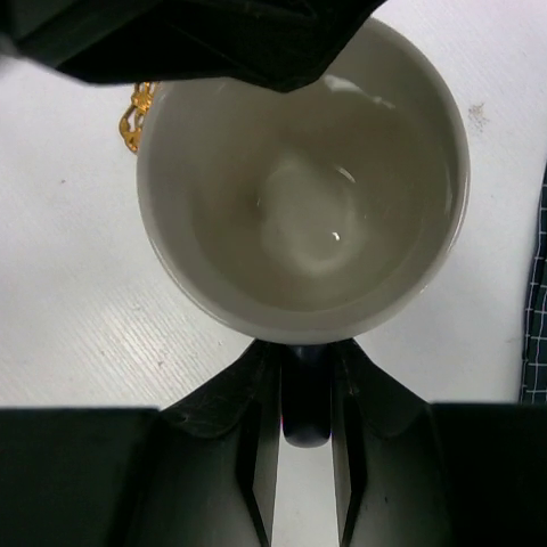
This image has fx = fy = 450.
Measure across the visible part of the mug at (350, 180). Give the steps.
Physical span ≈ 7.9 cm
Edge pixels: (152, 242), (467, 145)
Apparent span = √((467 - 152)² + (242 - 145)²) = 330 px
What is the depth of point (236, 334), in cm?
28.4
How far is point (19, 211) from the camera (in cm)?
27.9
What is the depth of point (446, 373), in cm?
29.1
